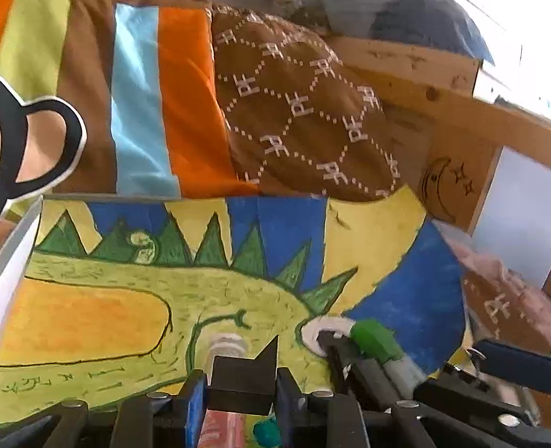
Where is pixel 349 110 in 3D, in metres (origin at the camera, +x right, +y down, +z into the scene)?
(0.097, -0.149, 0.492)

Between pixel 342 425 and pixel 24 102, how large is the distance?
43.0 cm

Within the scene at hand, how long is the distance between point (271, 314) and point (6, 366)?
19.2cm

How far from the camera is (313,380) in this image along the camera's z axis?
0.776ft

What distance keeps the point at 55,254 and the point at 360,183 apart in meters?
0.337

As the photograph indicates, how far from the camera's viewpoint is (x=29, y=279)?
0.255 m

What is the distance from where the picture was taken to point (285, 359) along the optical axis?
249 millimetres

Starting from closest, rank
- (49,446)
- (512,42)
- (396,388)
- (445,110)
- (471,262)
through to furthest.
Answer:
(49,446) → (396,388) → (471,262) → (445,110) → (512,42)

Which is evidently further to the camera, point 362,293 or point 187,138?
point 187,138

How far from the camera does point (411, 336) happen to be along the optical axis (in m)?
0.288

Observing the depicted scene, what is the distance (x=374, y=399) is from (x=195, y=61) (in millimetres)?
432

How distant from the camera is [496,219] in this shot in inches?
20.20

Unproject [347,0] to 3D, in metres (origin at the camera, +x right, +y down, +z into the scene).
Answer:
(0.172, -0.515, 0.775)

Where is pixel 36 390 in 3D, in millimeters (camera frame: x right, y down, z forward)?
(-137, 92, 178)

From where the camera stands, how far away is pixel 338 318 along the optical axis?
296mm

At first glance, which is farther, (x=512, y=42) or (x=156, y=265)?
(x=512, y=42)

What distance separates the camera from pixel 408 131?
64.3 cm

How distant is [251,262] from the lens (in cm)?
33.2

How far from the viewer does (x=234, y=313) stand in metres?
0.278

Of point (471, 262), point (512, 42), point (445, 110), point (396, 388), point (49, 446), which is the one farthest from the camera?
point (512, 42)

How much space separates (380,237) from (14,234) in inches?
12.74

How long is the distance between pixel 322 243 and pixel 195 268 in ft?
0.387
